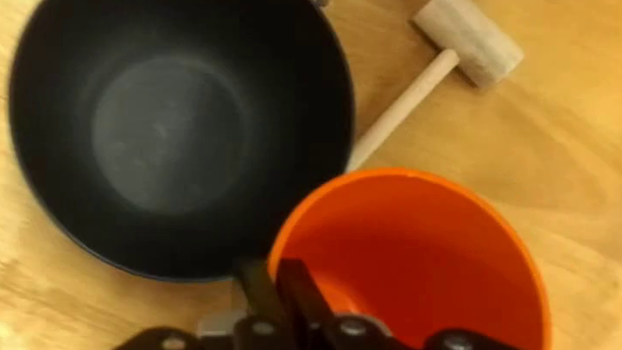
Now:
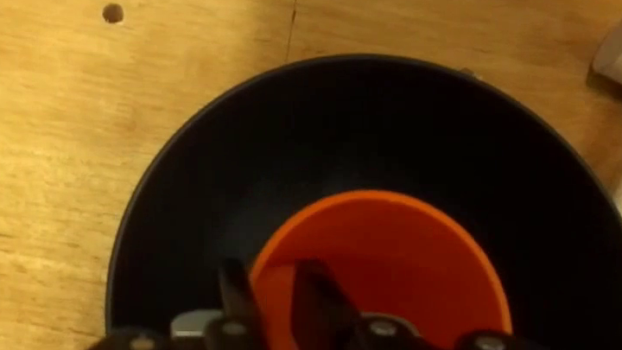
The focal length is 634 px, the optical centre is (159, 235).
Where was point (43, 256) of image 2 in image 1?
out of view
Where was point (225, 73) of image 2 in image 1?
out of view
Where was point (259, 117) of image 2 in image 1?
out of view
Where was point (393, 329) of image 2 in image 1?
on the gripper
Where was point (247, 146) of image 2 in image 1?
out of view
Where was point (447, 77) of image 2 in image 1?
out of view
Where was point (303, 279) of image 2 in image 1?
on the gripper
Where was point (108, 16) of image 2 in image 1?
out of view
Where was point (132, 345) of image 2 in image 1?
on the gripper
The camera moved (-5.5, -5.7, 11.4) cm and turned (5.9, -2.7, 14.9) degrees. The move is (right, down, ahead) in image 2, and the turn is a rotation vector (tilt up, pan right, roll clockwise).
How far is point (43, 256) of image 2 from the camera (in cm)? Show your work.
Same point in image 1: out of view, so can't triangulate
Depth ≈ 26.9 cm
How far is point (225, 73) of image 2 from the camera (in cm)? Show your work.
Same point in image 1: out of view, so can't triangulate
Depth ≈ 28.6 cm
